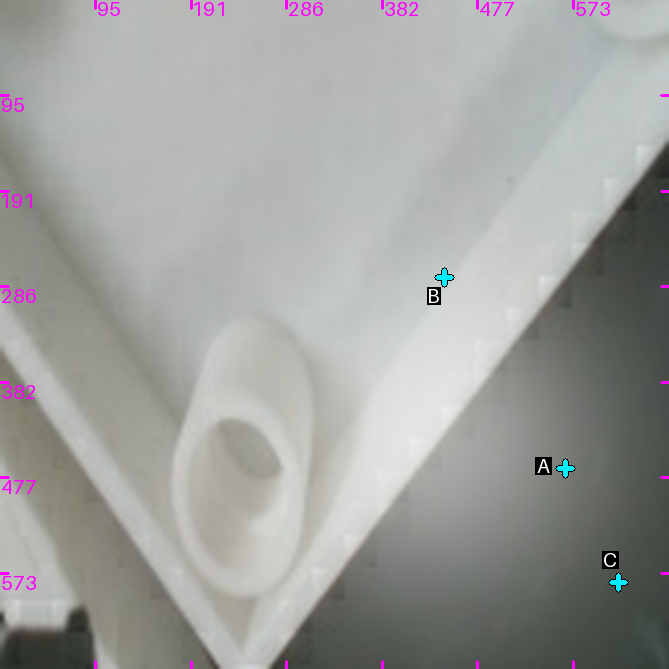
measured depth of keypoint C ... 18.2 centimetres
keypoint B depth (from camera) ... 16.6 centimetres
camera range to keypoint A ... 17.6 centimetres
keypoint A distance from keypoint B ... 4.6 centimetres
